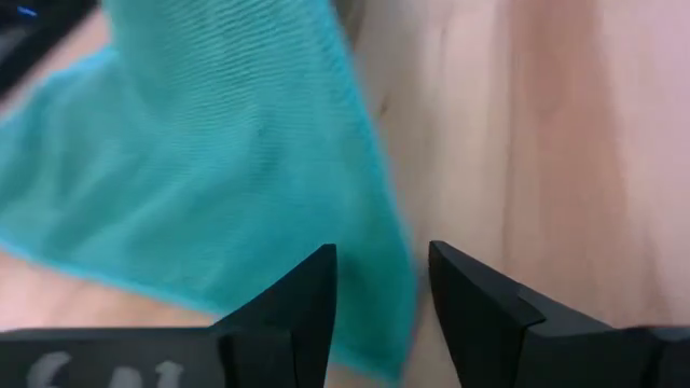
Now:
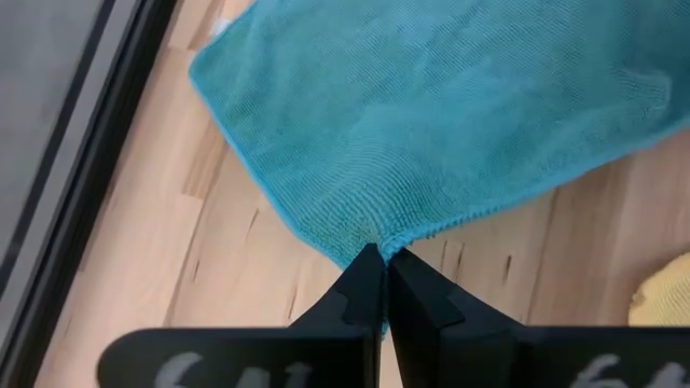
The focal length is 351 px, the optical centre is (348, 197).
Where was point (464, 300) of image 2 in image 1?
on the gripper
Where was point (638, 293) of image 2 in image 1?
out of view
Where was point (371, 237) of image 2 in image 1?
moved
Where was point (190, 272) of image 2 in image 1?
out of view
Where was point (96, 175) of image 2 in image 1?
out of view
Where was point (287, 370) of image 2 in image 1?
on the gripper
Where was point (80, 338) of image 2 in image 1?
out of view
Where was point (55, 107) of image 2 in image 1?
out of view
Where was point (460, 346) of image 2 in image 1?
on the gripper
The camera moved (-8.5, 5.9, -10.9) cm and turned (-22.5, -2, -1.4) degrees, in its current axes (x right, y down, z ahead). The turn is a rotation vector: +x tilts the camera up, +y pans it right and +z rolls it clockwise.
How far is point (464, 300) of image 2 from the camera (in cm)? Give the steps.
Match in image 1: it moves with the camera, so can't triangulate
Estimated depth: about 6.8 cm
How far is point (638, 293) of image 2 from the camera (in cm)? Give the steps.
Match in image 1: out of view, so can't triangulate
Estimated depth: about 17.8 cm
